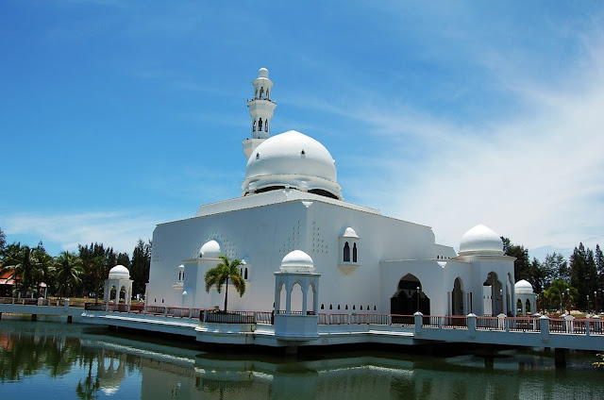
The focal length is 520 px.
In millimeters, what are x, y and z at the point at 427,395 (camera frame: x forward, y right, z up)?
(16250, 3925, -6147)

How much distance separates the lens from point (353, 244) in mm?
27938

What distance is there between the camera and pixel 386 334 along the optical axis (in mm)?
24594

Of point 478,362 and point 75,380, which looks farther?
point 478,362

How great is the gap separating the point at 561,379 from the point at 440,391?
210 inches

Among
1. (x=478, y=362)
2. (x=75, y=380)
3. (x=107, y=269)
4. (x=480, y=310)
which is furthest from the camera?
(x=107, y=269)

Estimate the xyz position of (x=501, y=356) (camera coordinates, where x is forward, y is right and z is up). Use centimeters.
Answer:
(2538, 978, -766)

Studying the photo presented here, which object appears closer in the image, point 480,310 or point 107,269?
point 480,310

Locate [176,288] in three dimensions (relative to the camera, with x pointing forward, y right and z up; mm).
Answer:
(33188, -8016, -5657)

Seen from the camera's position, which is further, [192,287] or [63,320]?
[63,320]

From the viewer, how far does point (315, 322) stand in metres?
22.5

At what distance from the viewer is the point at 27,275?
44.8 meters

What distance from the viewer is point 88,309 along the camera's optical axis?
35.3 meters

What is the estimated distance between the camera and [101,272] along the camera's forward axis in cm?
5534

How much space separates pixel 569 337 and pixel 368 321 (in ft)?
30.6

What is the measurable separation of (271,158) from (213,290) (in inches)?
358

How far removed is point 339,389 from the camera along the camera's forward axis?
16953mm

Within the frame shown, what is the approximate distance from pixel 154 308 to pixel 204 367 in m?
11.1

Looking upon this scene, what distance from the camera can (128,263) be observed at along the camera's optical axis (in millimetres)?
66062

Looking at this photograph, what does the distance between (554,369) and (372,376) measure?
8.09 m

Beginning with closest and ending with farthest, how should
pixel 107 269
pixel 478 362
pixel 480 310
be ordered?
pixel 478 362 → pixel 480 310 → pixel 107 269

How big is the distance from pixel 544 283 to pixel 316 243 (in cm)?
5375

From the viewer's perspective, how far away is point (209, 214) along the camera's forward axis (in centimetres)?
3344
